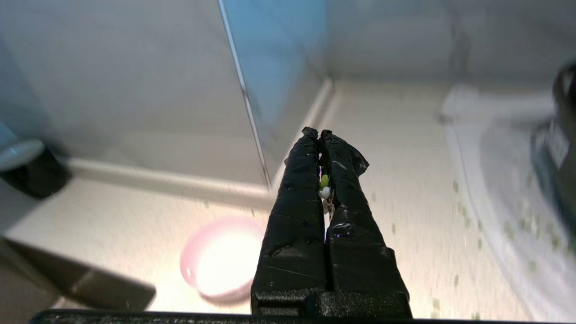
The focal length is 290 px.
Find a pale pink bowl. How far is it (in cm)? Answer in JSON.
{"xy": [227, 228], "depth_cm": 43.4}
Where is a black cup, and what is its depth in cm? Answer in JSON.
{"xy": [33, 171], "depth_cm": 55.0}
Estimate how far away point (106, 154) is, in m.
0.554
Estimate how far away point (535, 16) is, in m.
0.539
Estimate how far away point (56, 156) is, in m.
0.616
